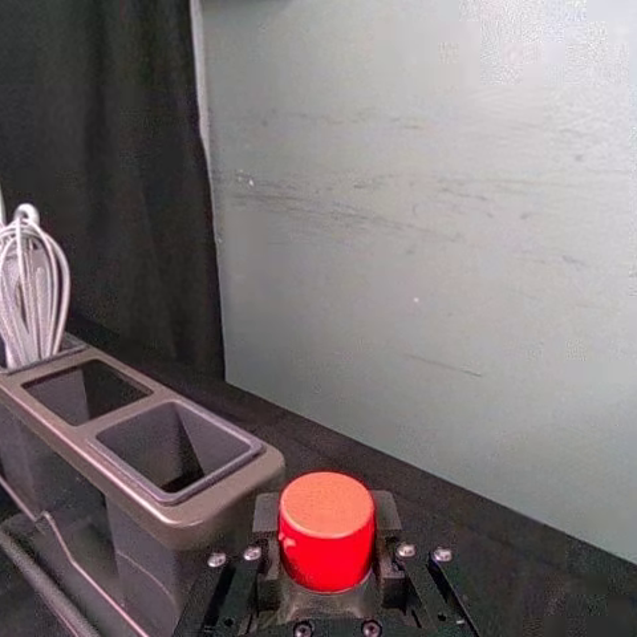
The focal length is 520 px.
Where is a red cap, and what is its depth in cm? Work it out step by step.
Pixel: (324, 532)
Opposite edges: (327, 471), (327, 593)
Size in pixels = 593 - 471 = 122 px
Actual size: about 3.2 cm
Depth = focal length * actual size / size in pixels = 520 * 3.2 / 122 = 13.6 cm
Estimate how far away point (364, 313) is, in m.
0.827
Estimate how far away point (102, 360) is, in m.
0.304
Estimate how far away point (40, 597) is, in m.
0.342
